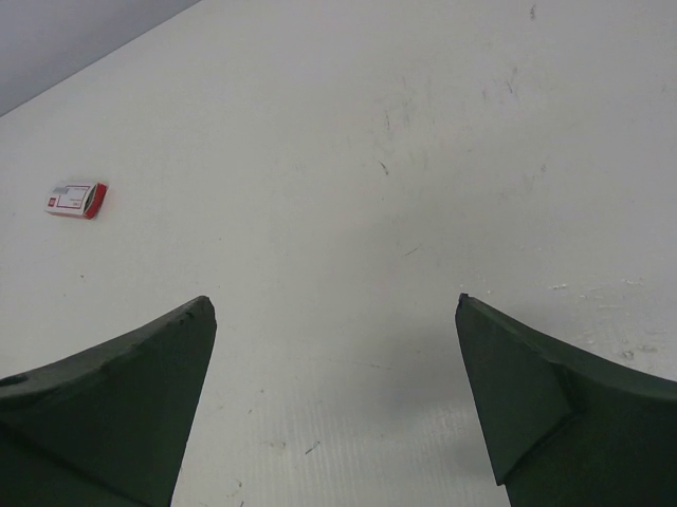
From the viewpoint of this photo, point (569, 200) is 24.5cm away.
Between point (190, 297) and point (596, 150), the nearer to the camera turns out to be point (596, 150).
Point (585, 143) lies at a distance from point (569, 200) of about 3.8cm.
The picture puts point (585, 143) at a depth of 25.0cm.
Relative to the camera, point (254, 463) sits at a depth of 27.9cm.
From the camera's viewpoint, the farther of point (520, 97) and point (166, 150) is point (166, 150).
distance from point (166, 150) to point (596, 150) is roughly 36.8cm
